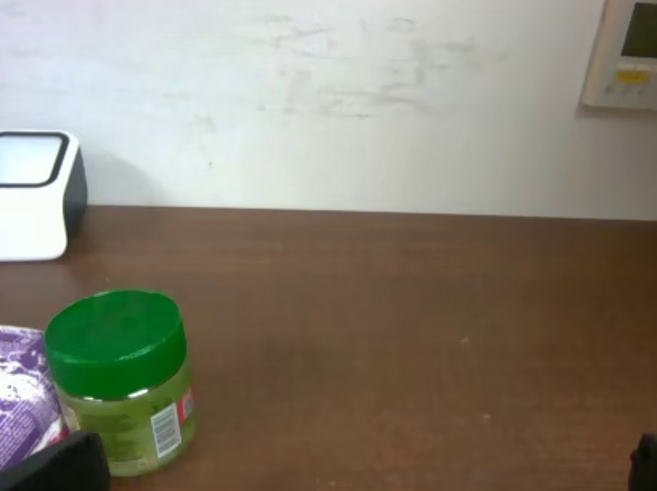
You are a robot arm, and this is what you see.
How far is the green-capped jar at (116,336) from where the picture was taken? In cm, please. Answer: 26.0 cm, roughly.
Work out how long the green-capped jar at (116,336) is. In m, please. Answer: Roughly 0.100 m at its longest.
